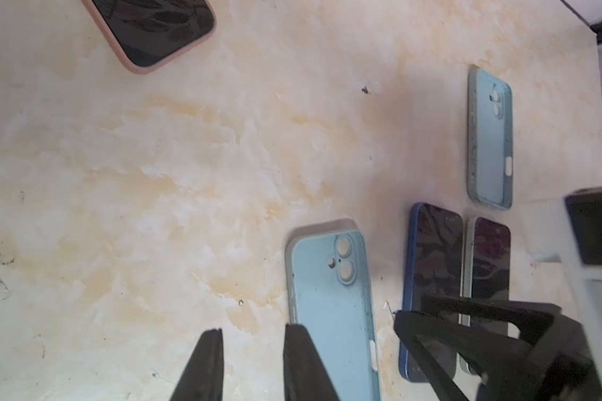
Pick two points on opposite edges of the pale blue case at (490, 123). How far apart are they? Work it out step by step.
True size ~ 15.2 cm
Edge pixels: (489, 206), (491, 75)
Size in pixels = sqrt((491 - 489)**2 + (206 - 75)**2) = 131 px
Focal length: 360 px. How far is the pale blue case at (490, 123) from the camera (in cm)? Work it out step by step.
Distance from the camera = focal length * true size / size in pixels = 360 * 15.2 / 131 = 41.8 cm
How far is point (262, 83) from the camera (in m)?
0.279
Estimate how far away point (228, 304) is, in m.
0.242
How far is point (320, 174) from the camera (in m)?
0.294
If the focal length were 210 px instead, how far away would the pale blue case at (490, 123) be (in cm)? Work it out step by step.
Distance from the camera = focal length * true size / size in pixels = 210 * 15.2 / 131 = 24.4 cm
